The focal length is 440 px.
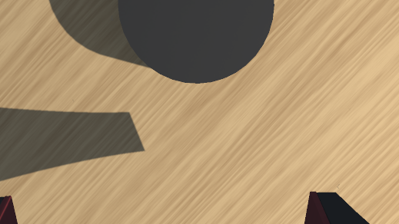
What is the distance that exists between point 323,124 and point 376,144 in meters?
0.03

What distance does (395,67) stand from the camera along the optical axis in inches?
7.18

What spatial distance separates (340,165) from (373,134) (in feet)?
0.06

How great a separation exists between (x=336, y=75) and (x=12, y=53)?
12.4 cm

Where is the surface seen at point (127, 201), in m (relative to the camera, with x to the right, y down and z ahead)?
(-0.029, 0.035, 0.176)

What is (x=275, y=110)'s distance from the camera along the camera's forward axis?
17.8 cm

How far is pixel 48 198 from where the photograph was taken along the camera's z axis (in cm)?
17.1

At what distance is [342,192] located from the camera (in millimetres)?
190

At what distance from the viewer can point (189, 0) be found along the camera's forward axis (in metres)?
0.14

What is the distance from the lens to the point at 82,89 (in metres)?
0.17

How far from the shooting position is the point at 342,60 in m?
0.18

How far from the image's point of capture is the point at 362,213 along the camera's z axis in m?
0.19

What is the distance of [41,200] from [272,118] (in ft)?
0.31

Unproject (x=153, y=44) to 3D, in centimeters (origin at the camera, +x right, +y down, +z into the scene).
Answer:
(-1.5, -2.2, 14.5)
